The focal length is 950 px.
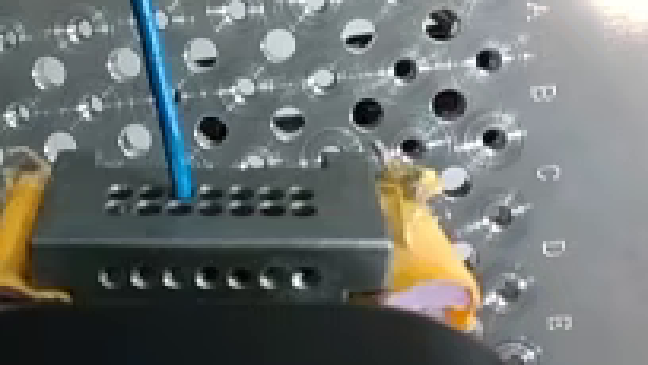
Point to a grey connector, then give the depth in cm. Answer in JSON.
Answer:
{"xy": [204, 214], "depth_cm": 11.5}

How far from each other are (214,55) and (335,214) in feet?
0.469

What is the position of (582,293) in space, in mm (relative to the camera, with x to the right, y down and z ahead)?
(70, 30, 273)

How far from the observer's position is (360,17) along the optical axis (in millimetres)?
253

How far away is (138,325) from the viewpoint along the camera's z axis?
8.5 centimetres

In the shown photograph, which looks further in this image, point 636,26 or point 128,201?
point 636,26

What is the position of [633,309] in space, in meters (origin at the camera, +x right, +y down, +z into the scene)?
(0.084, 0.034, 0.274)

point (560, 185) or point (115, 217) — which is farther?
point (560, 185)

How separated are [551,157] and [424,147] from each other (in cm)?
3.4

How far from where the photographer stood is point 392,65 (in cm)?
25.6

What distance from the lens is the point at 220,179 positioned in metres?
0.122

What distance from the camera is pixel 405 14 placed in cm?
25.3

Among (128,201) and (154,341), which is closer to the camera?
(154,341)

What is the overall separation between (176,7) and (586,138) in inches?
4.48

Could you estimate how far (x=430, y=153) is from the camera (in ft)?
0.864

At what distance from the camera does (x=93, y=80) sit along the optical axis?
25.6 centimetres

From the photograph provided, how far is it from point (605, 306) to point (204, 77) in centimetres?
12.6

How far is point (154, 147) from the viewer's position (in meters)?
0.263
